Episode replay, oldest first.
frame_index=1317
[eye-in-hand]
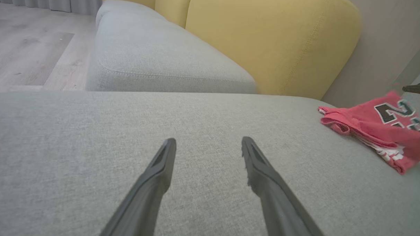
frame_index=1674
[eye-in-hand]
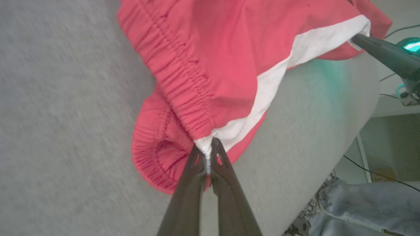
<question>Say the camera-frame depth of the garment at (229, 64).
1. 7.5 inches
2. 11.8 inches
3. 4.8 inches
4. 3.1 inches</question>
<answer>3. 4.8 inches</answer>
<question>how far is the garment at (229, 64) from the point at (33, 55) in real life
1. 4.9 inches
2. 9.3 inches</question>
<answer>1. 4.9 inches</answer>
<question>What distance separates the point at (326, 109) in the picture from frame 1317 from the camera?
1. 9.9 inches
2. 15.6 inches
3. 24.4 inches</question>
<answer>2. 15.6 inches</answer>
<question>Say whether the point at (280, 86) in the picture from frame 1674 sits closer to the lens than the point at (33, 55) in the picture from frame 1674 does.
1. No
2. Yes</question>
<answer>1. No</answer>
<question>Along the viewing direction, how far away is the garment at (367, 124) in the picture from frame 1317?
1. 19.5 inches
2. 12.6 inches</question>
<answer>2. 12.6 inches</answer>
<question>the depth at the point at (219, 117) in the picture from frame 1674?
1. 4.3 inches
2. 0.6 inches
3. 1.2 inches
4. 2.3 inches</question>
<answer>1. 4.3 inches</answer>
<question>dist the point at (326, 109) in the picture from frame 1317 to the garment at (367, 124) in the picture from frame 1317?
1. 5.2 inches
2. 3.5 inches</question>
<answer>2. 3.5 inches</answer>
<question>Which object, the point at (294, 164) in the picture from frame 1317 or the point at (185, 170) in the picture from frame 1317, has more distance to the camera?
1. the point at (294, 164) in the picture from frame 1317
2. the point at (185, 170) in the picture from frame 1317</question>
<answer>1. the point at (294, 164) in the picture from frame 1317</answer>
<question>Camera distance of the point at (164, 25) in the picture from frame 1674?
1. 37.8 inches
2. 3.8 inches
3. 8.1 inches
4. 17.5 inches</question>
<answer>2. 3.8 inches</answer>
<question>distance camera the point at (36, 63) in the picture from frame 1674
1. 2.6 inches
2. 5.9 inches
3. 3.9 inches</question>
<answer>3. 3.9 inches</answer>
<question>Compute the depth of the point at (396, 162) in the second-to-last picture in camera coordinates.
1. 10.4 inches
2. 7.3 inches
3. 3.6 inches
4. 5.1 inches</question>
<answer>1. 10.4 inches</answer>
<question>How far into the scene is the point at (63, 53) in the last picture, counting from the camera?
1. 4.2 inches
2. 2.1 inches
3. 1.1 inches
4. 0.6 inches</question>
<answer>1. 4.2 inches</answer>
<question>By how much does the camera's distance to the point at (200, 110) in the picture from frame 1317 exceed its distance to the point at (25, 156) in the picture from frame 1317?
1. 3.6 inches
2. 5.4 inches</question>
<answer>2. 5.4 inches</answer>
